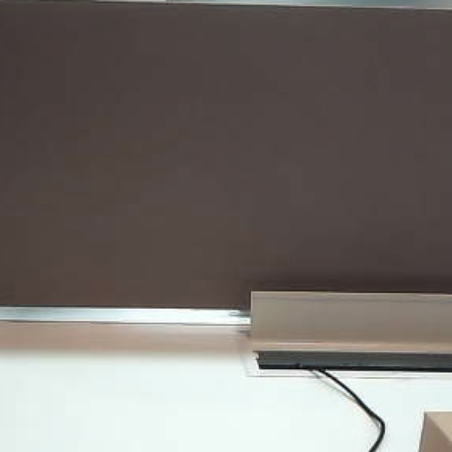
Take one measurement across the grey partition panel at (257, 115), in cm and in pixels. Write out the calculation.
Real size ≈ 29.4 cm
Edge pixels: (255, 291), (259, 7)
Apparent size = √((259 - 255)² + (291 - 7)²) = 284 px
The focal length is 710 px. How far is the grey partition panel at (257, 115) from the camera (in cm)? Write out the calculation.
Distance from the camera = focal length × real size / apparent size = 710 × 29.4 / 284 = 73.5 cm
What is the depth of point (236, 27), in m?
0.706
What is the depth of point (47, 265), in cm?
80.0
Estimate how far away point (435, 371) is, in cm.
70.9
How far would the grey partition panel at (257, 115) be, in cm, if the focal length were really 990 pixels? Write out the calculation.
Distance from the camera = focal length × real size / apparent size = 990 × 29.4 / 284 = 102.5 cm
